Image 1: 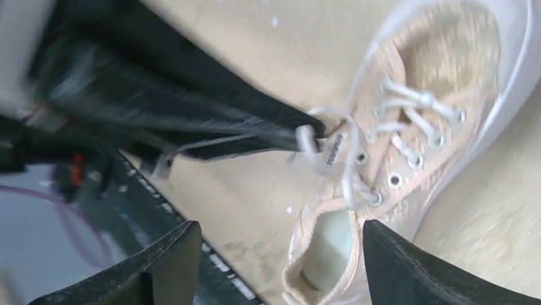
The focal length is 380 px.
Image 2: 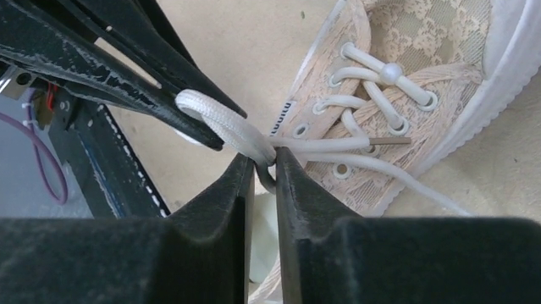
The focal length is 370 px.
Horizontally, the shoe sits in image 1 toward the right.
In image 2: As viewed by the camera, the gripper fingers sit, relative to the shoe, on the left.
